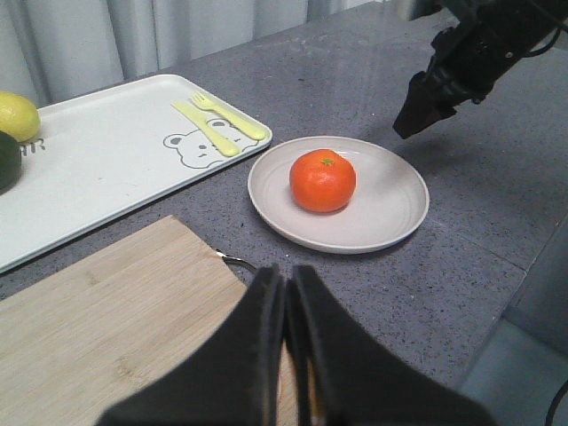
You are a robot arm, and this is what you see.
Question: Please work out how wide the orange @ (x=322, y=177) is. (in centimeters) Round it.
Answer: 7

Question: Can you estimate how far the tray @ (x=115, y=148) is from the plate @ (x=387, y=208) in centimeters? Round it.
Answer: 35

